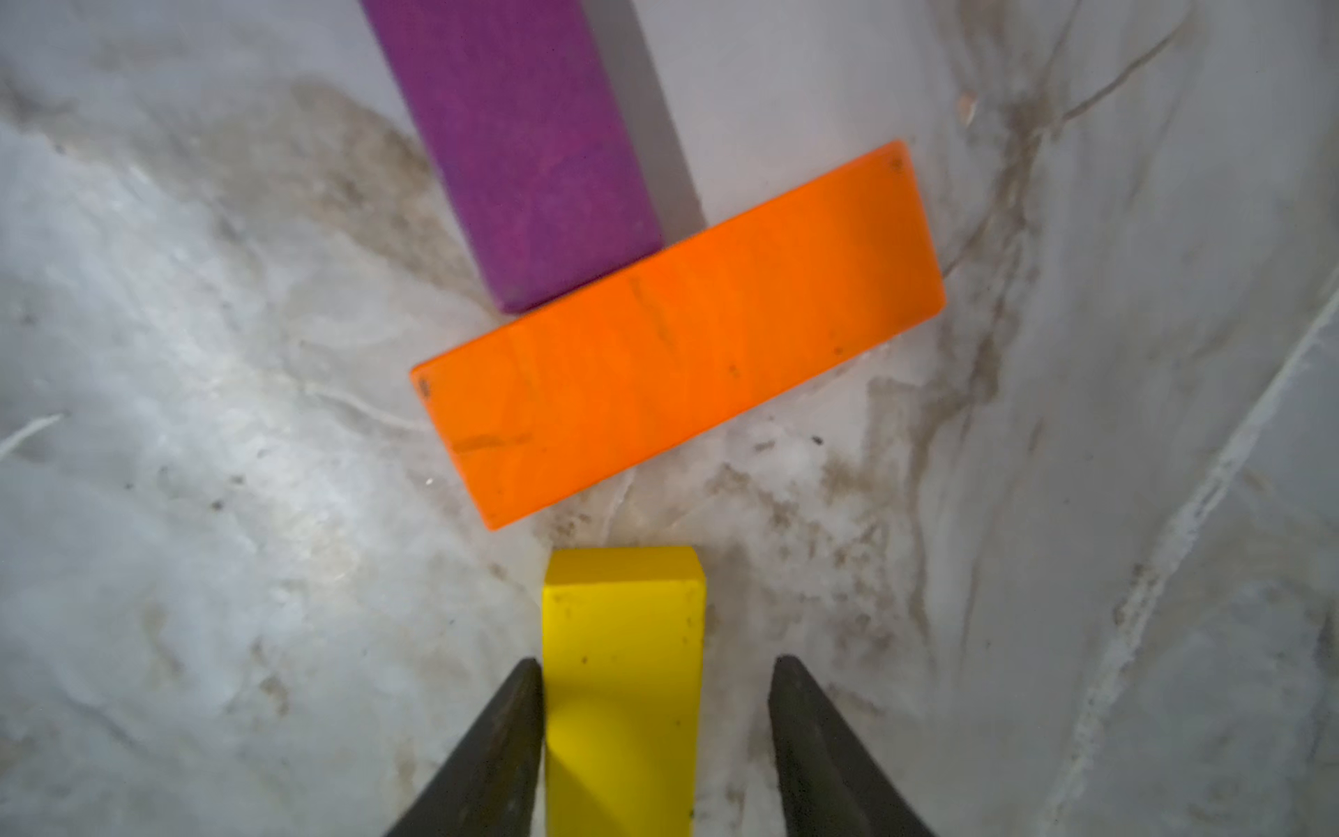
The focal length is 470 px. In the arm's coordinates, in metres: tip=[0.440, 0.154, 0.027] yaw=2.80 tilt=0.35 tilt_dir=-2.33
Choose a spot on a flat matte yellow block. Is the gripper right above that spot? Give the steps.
Flat matte yellow block: at (623, 653)
Where the gripper would land: (662, 682)
Gap right in the picture ≈ -0.008 m
Gap up in the picture ≈ 0.012 m
Picture right, in the arm's axes = (cos(yaw), sin(yaw)) = (cos(2.80), sin(2.80)) = (-0.942, 0.335)
Picture up, in the arm's axes = (-sin(yaw), cos(yaw)) = (-0.335, -0.942)
Move = gap right × picture right + gap up × picture up = -0.008 × (-0.942, 0.335) + 0.012 × (-0.335, -0.942) = (0.004, -0.014) m
Target = tip + move = (0.440, 0.154) + (0.004, -0.014) = (0.444, 0.140) m
Length of the move = √(0.004² + (-0.014)²) = 0.015 m
Lined up (within 0.02 m)? 0.015 < 0.02, so yes
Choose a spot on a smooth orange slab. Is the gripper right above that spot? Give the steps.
Smooth orange slab: at (677, 333)
Where the gripper would land: (662, 682)
Gap right in the picture ≈ 0.000 m
Gap up in the picture ≈ 0.065 m
Picture right, in the arm's axes = (cos(yaw), sin(yaw)) = (cos(2.80), sin(2.80)) = (-0.942, 0.335)
Picture up, in the arm's axes = (-sin(yaw), cos(yaw)) = (-0.335, -0.942)
Move = gap right × picture right + gap up × picture up = 0.000 × (-0.942, 0.335) + 0.065 × (-0.335, -0.942) = (-0.022, -0.061) m
Target = tip + move = (0.440, 0.154) + (-0.022, -0.061) = (0.418, 0.093) m
Length of the move = √((-0.022)² + (-0.061)²) = 0.065 m
Lined up (within 0.02 m)? 0.065 ≥ 0.02, so no
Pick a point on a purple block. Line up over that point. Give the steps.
Purple block: at (522, 145)
Where the gripper would land: (662, 682)
Gap right in the picture ≈ -0.024 m
Gap up in the picture ≈ 0.090 m
Picture right, in the arm's axes = (cos(yaw), sin(yaw)) = (cos(2.80), sin(2.80)) = (-0.942, 0.335)
Picture up, in the arm's axes = (-sin(yaw), cos(yaw)) = (-0.335, -0.942)
Move = gap right × picture right + gap up × picture up = -0.024 × (-0.942, 0.335) + 0.090 × (-0.335, -0.942) = (-0.008, -0.093) m
Target = tip + move = (0.440, 0.154) + (-0.008, -0.093) = (0.432, 0.061) m
Length of the move = √((-0.008)² + (-0.093)²) = 0.093 m
Lined up to begin with (within 0.02 m)? 0.093 ≥ 0.02, so no
